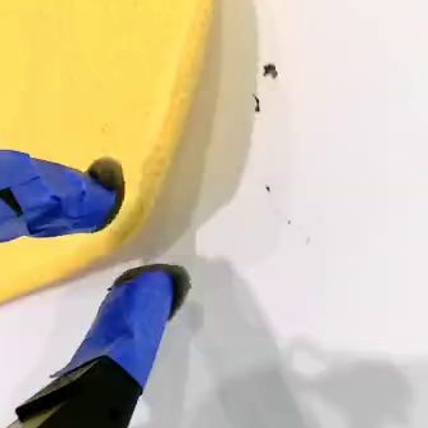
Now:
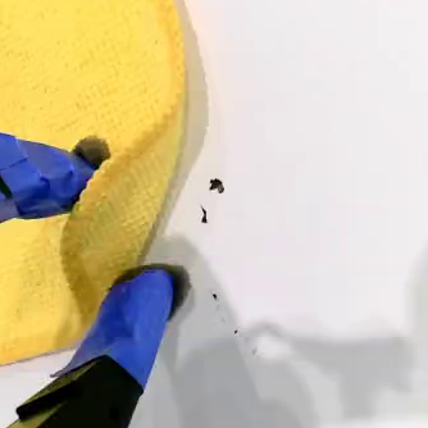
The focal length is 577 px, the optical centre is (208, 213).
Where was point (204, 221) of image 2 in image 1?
[257, 114]
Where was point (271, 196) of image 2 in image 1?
[324, 81]
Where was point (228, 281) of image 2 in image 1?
[282, 172]
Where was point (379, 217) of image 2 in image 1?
out of view
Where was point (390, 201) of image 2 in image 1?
out of view
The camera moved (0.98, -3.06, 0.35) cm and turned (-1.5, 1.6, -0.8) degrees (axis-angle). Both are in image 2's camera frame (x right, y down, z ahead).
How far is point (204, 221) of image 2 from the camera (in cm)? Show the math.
Match in image 1: (257, 114)
Lens distortion: small
Corrected for the turn = (257, 114) rotated by (1.5, -1.6, 0.8) degrees = (242, 99)
Parallax in y = 99 - 221 = -122 px
Pixels from centre = 99 - 213 = -114 px
Depth = (focal length * move down - pixels from centre * move ahead) / parallax = (577 * (-3.06) - (-114) * 0.35) / (-122) = (-1765.62 - (-39.9)) / (-122) = -1725.72 / (-122) = 14.1 cm
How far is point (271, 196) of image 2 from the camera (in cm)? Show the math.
Match in image 1: (324, 81)
Lens distortion: small
Corrected for the turn = (324, 81) rotated by (1.5, -1.6, 0.8) degrees = (310, 67)
Parallax in y = 67 - 196 = -129 px
Pixels from centre = 67 - 213 = -146 px
Depth = (focal length * move down - pixels from centre * move ahead) / parallax = (577 * (-3.06) - (-146) * 0.35) / (-129) = (-1765.62 - (-51.1)) / (-129) = -1714.52 / (-129) = 13.3 cm
